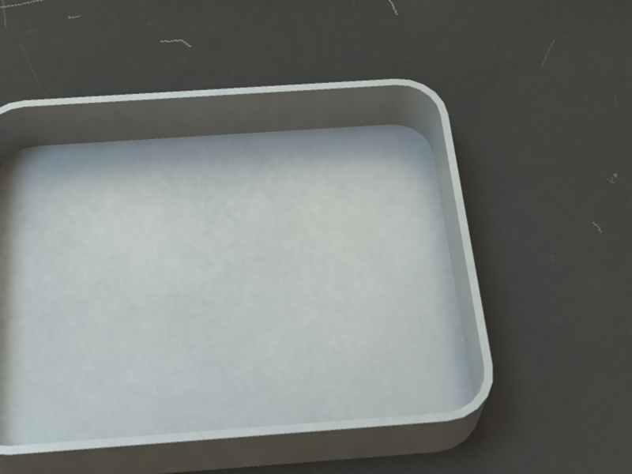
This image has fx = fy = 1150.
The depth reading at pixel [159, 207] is 34 centimeters.
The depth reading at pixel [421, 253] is 33 centimeters.
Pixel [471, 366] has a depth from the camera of 31 centimeters.
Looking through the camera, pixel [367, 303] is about 32 centimeters away.
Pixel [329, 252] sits 33 centimeters from the camera.
